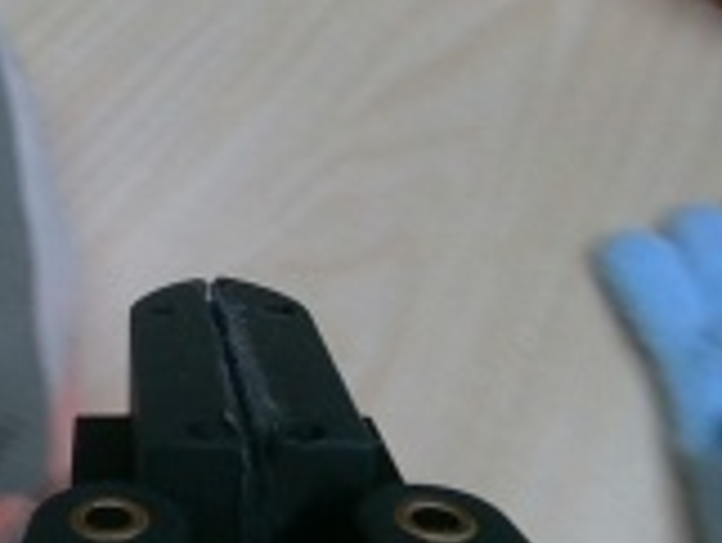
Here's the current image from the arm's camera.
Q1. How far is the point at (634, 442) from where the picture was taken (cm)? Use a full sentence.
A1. The depth of the point at (634, 442) is 22.0 cm.

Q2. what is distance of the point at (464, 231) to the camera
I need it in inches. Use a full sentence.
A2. Relative to the camera, the point at (464, 231) sits at a depth of 9.4 in.

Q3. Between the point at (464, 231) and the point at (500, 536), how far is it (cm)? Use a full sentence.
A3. A string stretched from the point at (500, 536) to the point at (464, 231) would measure 16.6 cm.

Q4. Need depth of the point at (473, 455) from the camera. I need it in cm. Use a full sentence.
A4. In camera coordinates, the point at (473, 455) has a depth of 20.7 cm.

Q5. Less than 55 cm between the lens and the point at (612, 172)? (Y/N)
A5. Y

